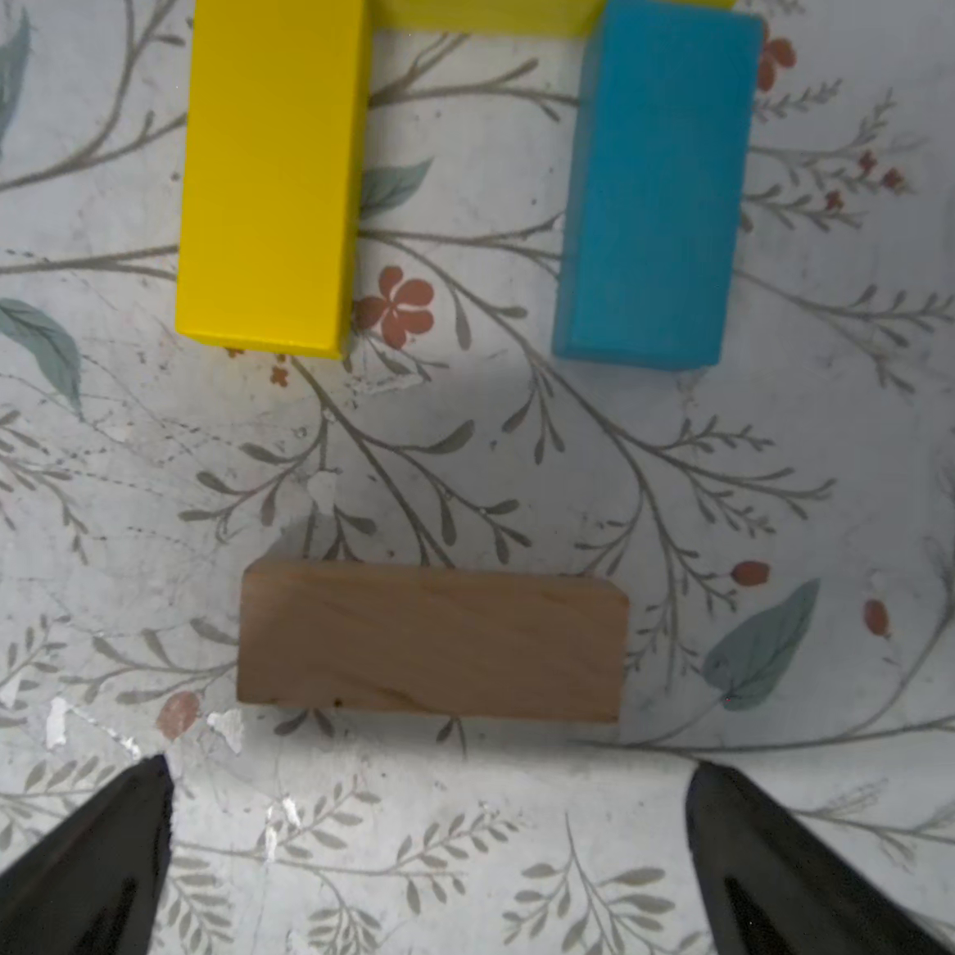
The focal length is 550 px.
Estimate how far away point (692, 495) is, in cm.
12.1
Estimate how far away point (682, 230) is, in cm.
10.3
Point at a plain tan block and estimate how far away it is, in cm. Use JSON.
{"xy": [360, 636], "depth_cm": 10.5}
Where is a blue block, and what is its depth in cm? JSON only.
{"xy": [672, 56], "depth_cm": 10.1}
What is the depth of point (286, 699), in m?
0.105
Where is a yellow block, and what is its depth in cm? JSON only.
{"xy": [278, 79], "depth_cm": 9.8}
